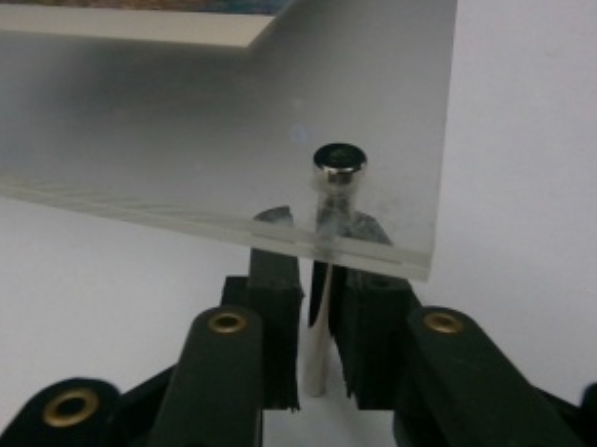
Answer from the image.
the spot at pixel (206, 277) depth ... 14 centimetres.
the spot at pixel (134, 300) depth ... 13 centimetres.
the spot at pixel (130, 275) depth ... 14 centimetres.
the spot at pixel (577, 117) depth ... 17 centimetres.
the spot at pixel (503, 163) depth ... 16 centimetres.
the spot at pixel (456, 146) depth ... 16 centimetres.
